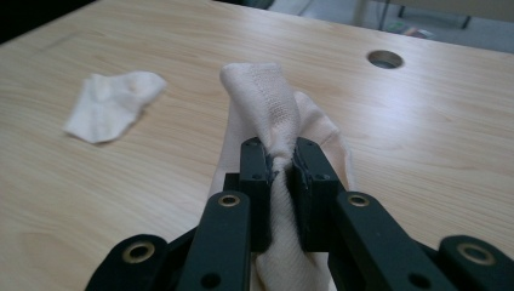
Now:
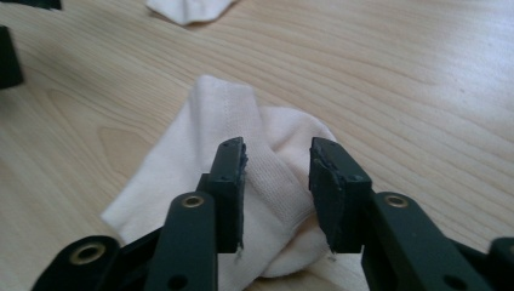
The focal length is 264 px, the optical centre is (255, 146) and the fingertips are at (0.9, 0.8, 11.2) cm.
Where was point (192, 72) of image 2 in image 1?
[98, 181]
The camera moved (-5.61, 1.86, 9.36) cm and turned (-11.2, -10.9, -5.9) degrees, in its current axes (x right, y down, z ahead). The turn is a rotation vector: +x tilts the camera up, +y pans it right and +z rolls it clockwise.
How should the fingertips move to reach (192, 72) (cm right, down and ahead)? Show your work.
Same point in image 1: (98, 181)
Lens distortion: small
With the camera's turn undone = (98, 181) rotated by (11.2, 10.9, 5.9) degrees = (160, 116)
Parallax in y = 116 - 72 = 44 px
Pixels from centre = 116 - 146 = -30 px
Depth = (focal length × move down - pixels from centre × move ahead) / parallax = (264 × 1.86 - (-30) × 9.36) / 44 = (491.04 - (-280.8)) / 44 = 771.84 / 44 = 17.5 cm
Right of the camera = (x - centre x) × depth / focal length = (192 - 255) × 17.5 / 264 = -4.2 cm
Down from the camera = (y - centre y) × depth / focal length = (72 - 146) × 17.5 / 264 = -4.9 cm
From the fingertips = (right, down, depth) - fingertips = (-4.2, -4.9, 17.5) - (0.9, 0.8, 11.2) = (-5.1, -5.7, 6.3) cm
If I closed now, would that point be between the fingertips? no
